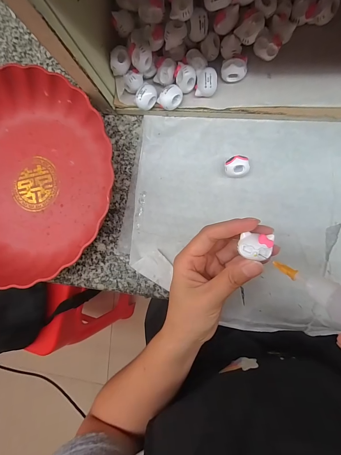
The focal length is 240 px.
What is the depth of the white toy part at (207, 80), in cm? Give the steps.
Edge pixels: (206, 67), (206, 97)
Physical span ~ 3.2 cm
Apparent span = 97 - 67 = 30 px
Distance = focal length * physical span / apparent span = 240 * 3.2 / 30 = 25.6 cm
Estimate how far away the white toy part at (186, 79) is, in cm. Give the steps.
Edge pixels: (185, 64), (185, 93)
Physical span ~ 3.1 cm
Apparent span = 93 - 64 = 29 px
Distance = focal length * physical span / apparent span = 240 * 3.1 / 29 = 25.7 cm
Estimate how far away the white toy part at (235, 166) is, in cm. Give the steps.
Edge pixels: (224, 166), (250, 166)
Physical span ~ 2.8 cm
Apparent span = 250 - 224 = 26 px
Distance = focal length * physical span / apparent span = 240 * 2.8 / 26 = 25.8 cm
